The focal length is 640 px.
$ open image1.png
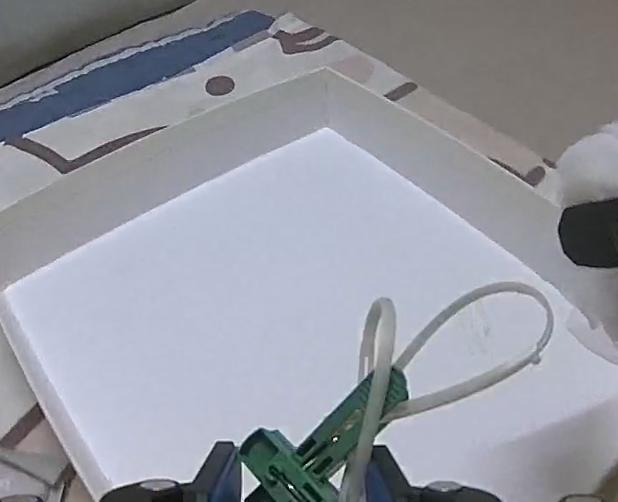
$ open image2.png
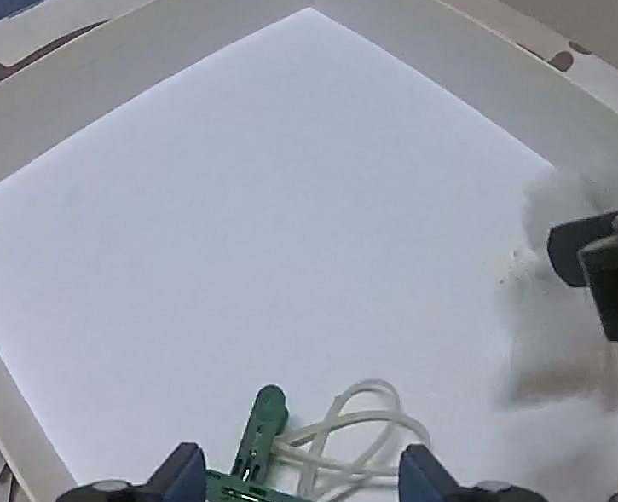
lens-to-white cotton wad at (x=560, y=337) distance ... 239 millimetres
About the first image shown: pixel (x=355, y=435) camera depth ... 146 millimetres
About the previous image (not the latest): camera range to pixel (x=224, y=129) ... 422 millimetres
